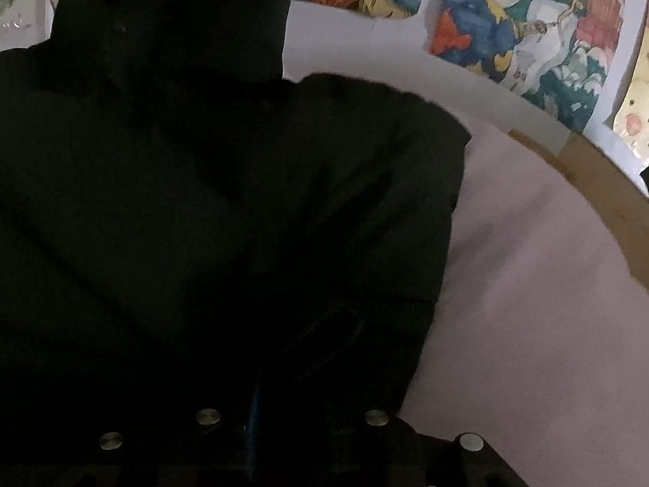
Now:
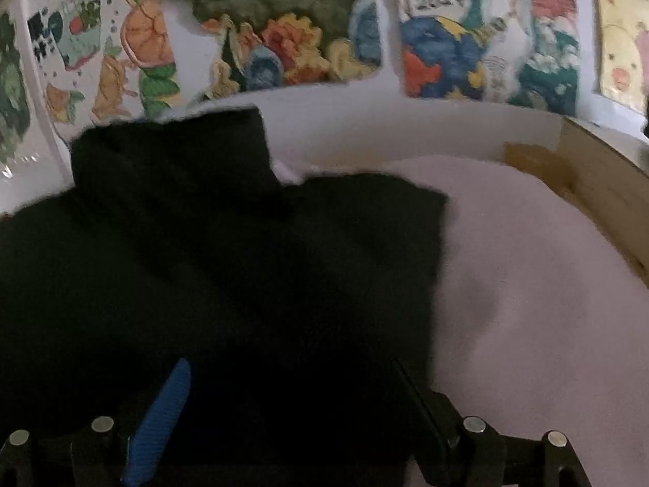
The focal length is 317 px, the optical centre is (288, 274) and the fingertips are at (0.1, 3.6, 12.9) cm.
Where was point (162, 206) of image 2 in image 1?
[144, 61]
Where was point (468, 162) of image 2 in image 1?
[484, 125]
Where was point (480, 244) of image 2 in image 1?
[490, 198]
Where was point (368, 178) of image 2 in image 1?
[388, 90]
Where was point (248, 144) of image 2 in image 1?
[266, 21]
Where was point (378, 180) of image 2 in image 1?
[400, 94]
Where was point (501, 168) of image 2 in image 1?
[515, 142]
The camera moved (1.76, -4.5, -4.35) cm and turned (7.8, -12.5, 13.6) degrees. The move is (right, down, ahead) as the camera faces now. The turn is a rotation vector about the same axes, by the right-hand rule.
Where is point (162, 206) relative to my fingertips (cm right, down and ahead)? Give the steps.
Match in image 1: (144, 61)
Lens distortion: too large to triangulate
Estimated depth ≈ 26.0 cm
Right of the camera ≈ -11.1 cm
Down from the camera ≈ -6.0 cm
From the fingertips = (right, down, depth) − fingertips = (-11.1, -6.0, 26.0) − (0.1, 3.6, 12.9) = (-11.2, -9.6, 13.1) cm
Is that point where the fingertips would close? no
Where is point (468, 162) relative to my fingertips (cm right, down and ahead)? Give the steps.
Match in image 1: (484, 125)
Lens distortion: significant, but it mostly cancels in the depth
Corrected for the turn = (484, 125) rotated by (-7.8, 12.5, -13.6) degrees = (534, 102)
Parallax in x = 534 − 468 = 66 px
Pixels from centre = 534 − 288 = 246 px
Depth = (focal length × move right − pixels from centre × move ahead) ÷ parallax = (317 × 1.76 − 246 × (-4.35)) ÷ 66 = (557.92 − (-1070.1)) ÷ 66 = 1628.02 ÷ 66 = 24.7 cm
Right of the camera ≈ 16.8 cm
Down from the camera ≈ -10.4 cm
From the fingertips = (right, down, depth) − fingertips = (16.8, -10.4, 24.7) − (0.1, 3.6, 12.9) = (16.7, -14.0, 11.8) cm
Is that point where the fingertips would close? no
